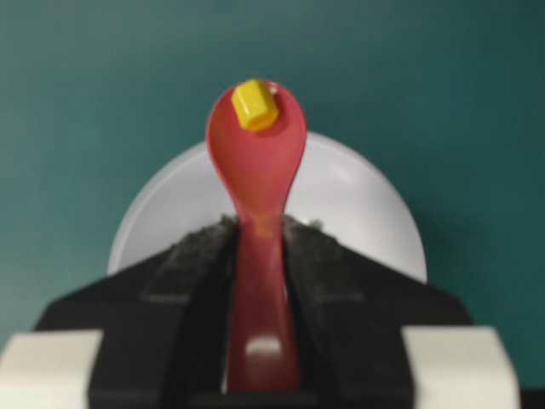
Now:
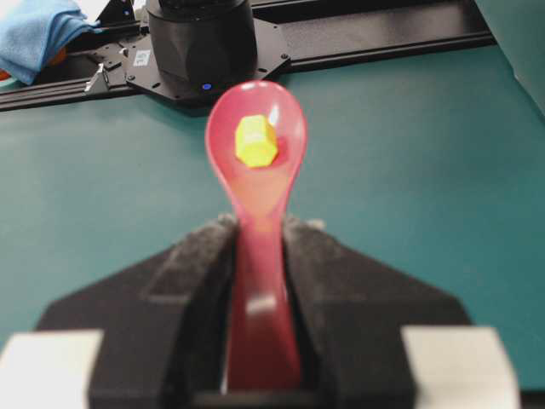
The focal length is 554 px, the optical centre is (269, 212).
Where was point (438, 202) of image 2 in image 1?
[495, 18]
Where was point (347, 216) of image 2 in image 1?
[371, 42]
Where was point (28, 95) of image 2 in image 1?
out of view
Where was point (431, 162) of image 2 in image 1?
out of view
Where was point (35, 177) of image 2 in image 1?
out of view
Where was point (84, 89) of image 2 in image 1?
out of view
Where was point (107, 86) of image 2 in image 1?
out of view
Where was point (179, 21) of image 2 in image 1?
out of view
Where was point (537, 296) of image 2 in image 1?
out of view
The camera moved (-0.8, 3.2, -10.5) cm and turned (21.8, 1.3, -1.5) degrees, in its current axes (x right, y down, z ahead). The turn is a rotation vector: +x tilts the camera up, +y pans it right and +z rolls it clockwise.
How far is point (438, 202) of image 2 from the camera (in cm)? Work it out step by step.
In image 1: (495, 18)
Lens distortion: small
Corrected for the turn = (495, 18) rotated by (-21.8, -1.3, 1.5) degrees = (471, 242)
Parallax in y = 242 − 202 = 40 px
Pixels from centre = 242 − 212 = 30 px
Depth = (focal length × move down − pixels from centre × move ahead) ÷ parallax = (554 × 3.2 − 30 × (-10.5)) ÷ 40 = (1772.8 − (-315)) ÷ 40 = 2087.8 ÷ 40 = 52.2 cm
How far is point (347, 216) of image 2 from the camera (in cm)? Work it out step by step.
In image 1: (371, 42)
Lens distortion: small
Corrected for the turn = (371, 42) rotated by (-21.8, -1.3, 1.5) degrees = (356, 261)
Parallax in y = 261 − 216 = 45 px
Pixels from centre = 261 − 212 = 49 px
Depth = (focal length × move down − pixels from centre × move ahead) ÷ parallax = (554 × 3.2 − 49 × (-10.5)) ÷ 45 = (1772.8 − (-514.5)) ÷ 45 = 2287.3 ÷ 45 = 50.8 cm
